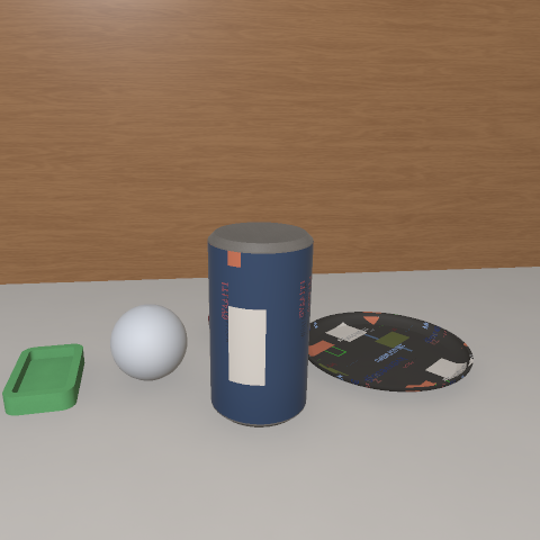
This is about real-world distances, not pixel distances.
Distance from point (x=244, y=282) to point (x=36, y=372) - 19.2 centimeters
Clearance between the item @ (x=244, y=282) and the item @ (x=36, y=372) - 9.4 centimeters
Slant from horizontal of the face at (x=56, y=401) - 90°
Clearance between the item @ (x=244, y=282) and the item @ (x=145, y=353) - 2.8 centimeters
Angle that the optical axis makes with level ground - 18°
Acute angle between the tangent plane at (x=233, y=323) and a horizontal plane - 90°
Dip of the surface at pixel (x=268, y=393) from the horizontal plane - 90°
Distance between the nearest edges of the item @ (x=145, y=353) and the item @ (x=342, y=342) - 9.3 centimeters
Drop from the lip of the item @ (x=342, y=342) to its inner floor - 0.8 centimeters
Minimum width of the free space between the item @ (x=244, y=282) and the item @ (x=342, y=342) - 2.4 centimeters
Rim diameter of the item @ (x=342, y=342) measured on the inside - 13.3 centimeters
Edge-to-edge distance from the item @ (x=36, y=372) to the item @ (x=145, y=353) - 2.6 centimeters
